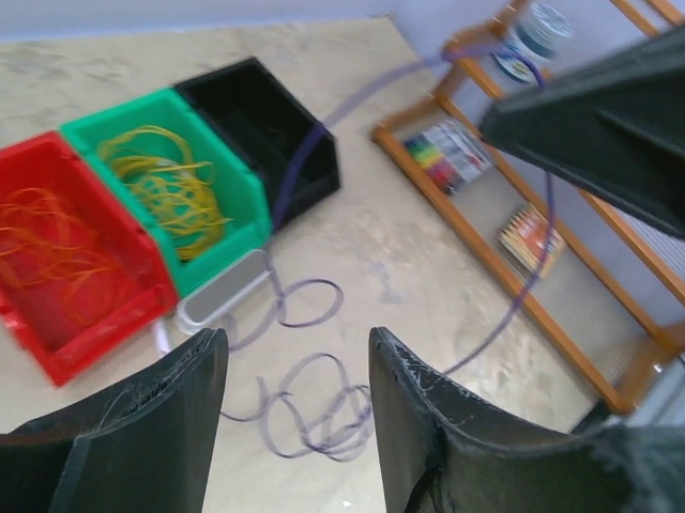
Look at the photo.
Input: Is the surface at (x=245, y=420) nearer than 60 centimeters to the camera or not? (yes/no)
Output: Yes
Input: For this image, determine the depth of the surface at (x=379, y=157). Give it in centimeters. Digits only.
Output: 65.9
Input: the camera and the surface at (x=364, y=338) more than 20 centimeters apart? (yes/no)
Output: Yes
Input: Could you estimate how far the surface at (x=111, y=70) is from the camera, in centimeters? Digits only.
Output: 53.9
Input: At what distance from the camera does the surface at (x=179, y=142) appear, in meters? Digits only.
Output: 0.466
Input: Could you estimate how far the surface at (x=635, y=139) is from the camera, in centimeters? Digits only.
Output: 15.7
